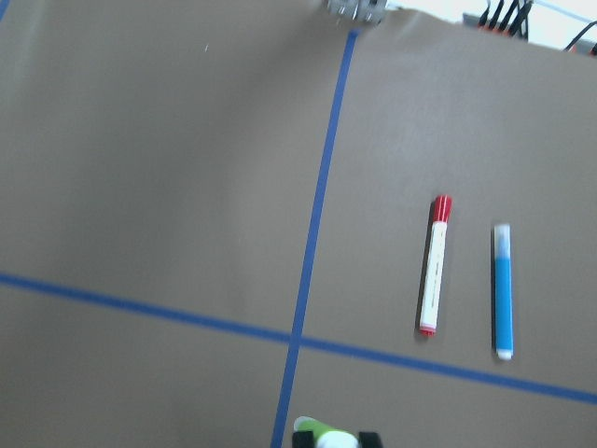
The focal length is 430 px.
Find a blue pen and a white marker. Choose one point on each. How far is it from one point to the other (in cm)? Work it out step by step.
Blue pen: at (505, 331), depth ≈ 42.8 cm
White marker: at (427, 324), depth ≈ 42.5 cm
Gap across the image ≈ 7.9 cm
Depth gap = 42.8 - 42.5 = 0.3 cm
Total distance = √(gap across the image² + depth gap²) = √(7.9² + 0.3²) = 7.9 cm
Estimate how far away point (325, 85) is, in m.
0.479
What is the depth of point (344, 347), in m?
0.419
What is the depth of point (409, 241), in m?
0.448
